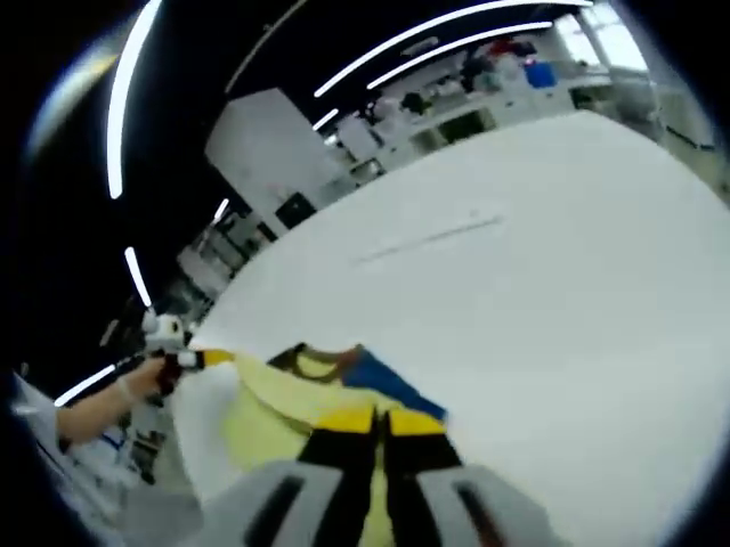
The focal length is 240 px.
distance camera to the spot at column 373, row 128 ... 1.93 m
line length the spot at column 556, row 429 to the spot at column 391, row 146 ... 2.34 m
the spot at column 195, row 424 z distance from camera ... 0.40 m
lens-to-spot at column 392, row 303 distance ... 0.30 m
